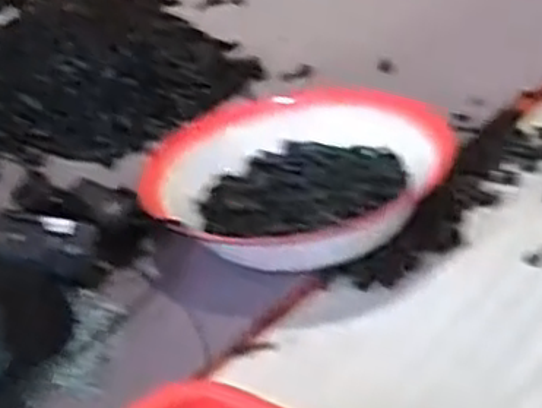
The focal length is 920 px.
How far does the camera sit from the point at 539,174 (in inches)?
31.63

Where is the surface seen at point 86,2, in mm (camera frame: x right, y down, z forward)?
(-221, -242, 1100)

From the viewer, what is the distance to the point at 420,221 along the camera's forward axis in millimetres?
763

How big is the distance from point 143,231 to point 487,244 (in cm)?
28.2

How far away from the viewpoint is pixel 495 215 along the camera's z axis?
2.502ft

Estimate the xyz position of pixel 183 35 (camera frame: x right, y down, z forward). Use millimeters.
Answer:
(-102, -195, 1061)

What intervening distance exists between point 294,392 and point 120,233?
0.749ft

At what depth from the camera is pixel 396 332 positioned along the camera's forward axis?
66.3 cm

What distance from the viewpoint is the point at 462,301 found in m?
0.685

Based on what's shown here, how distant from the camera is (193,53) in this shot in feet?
3.409

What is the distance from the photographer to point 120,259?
0.747 metres

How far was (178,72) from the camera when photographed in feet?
3.333

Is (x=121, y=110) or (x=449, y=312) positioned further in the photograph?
(x=121, y=110)

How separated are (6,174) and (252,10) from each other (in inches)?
19.35

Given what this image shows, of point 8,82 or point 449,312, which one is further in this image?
point 8,82

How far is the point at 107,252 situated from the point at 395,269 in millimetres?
231

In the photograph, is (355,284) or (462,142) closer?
(355,284)

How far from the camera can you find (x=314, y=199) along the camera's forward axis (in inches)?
30.41

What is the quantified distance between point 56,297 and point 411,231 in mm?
287

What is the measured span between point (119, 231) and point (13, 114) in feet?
0.861

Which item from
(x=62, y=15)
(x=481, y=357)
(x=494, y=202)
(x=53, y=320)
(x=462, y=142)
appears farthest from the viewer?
(x=62, y=15)

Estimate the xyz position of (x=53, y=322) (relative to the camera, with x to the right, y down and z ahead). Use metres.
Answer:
(-0.164, 0.089, 0.702)

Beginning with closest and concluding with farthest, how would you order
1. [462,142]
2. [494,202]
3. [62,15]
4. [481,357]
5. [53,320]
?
[481,357] < [53,320] < [494,202] < [462,142] < [62,15]
